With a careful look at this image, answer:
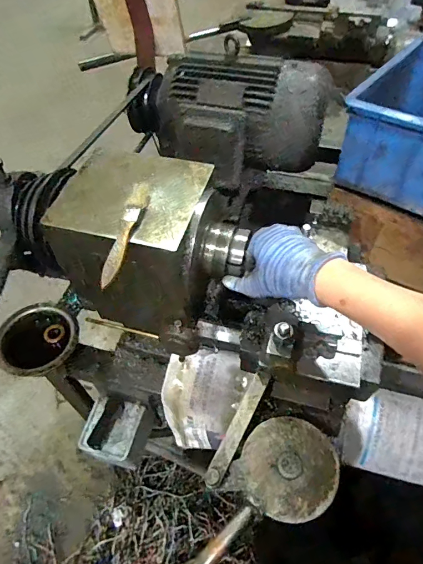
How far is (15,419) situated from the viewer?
4.408 feet

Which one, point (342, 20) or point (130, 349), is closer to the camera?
point (130, 349)

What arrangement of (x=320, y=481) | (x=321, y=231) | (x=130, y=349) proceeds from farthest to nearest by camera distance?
(x=130, y=349), (x=321, y=231), (x=320, y=481)

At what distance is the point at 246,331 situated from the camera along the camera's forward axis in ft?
1.77

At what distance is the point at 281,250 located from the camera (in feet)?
1.35

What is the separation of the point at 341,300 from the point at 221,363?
30.9 cm

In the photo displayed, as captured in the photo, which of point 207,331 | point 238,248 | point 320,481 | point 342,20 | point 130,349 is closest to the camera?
point 320,481

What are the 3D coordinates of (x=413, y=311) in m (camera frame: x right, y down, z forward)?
(0.166, 0.024, 0.320)

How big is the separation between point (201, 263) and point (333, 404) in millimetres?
232

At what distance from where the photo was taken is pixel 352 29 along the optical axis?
1.05m

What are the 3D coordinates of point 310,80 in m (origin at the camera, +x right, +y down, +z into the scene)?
(0.171, -0.347, 0.671)

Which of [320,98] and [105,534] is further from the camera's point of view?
[105,534]

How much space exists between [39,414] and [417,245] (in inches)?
50.09

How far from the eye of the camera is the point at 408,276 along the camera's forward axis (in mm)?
706

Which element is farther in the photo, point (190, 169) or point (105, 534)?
point (105, 534)

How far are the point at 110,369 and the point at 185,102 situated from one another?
0.48m

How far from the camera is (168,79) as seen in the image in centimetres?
71.2

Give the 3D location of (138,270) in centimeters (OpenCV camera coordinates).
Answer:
(-8.8, -1.4, 47.1)

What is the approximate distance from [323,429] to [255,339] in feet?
0.46

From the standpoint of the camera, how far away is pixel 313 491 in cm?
39.4

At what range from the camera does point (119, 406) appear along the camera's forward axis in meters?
0.67

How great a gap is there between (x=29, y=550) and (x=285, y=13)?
5.737 feet

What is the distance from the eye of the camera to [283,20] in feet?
3.93
